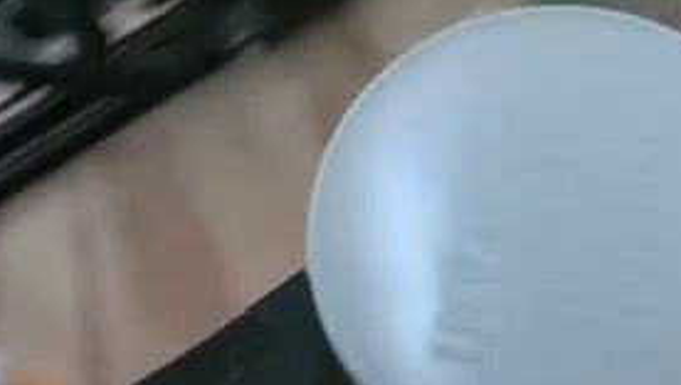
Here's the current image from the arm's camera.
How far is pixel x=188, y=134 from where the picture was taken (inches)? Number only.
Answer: 24.9
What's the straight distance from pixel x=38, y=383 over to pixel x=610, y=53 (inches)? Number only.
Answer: 21.0
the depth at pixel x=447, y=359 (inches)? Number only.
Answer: 2.7
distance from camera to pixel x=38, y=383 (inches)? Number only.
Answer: 21.6
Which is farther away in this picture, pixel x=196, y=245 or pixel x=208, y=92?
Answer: pixel x=208, y=92
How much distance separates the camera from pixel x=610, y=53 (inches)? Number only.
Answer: 3.0
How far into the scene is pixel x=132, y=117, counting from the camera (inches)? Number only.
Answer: 26.5
